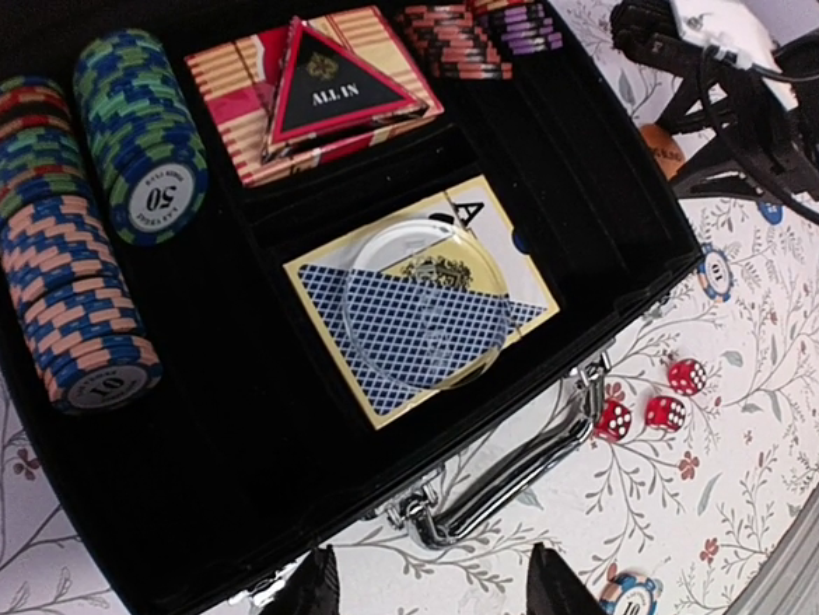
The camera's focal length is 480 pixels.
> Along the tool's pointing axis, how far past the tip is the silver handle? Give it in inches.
3.4
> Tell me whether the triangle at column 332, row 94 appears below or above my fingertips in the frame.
above
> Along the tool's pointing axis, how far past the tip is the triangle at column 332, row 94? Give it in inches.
4.7
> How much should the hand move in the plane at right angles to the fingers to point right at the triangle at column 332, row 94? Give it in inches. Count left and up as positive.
1.5, 3.8
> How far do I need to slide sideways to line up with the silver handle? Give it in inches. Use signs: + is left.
-1.3
